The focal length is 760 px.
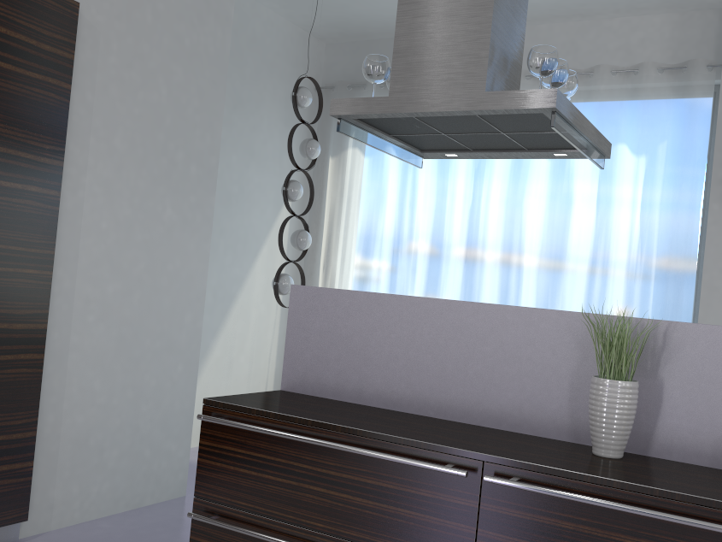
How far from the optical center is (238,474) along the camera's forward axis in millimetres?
2675

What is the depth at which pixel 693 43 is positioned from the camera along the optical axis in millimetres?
5308

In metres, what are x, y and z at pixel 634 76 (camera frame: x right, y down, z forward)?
(1.97, -1.40, 5.43)

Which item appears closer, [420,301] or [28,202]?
[420,301]

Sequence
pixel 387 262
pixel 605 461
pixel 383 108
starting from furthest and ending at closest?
pixel 387 262 > pixel 383 108 > pixel 605 461

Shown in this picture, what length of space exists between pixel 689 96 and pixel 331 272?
10.3 ft

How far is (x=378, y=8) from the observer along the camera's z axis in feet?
19.5

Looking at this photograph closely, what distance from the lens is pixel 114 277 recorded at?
3923 mm

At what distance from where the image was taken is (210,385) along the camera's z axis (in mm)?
5895

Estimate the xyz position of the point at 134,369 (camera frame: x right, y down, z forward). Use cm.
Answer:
(-121, 53, 408)

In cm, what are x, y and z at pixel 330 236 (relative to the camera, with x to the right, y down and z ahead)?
(-27, -30, 662)

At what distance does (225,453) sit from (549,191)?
3700 millimetres

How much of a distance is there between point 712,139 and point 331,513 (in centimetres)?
418

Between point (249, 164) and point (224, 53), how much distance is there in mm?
1657

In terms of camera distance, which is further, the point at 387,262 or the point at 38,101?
the point at 387,262

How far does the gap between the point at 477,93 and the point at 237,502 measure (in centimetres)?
175

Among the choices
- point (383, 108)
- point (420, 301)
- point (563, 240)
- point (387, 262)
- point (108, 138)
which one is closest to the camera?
point (420, 301)

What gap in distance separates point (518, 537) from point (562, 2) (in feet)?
14.3

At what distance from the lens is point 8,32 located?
328cm

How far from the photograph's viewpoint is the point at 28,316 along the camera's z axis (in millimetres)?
3446

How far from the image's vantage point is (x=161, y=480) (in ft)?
14.1

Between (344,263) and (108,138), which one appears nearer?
(108,138)

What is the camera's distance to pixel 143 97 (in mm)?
4013
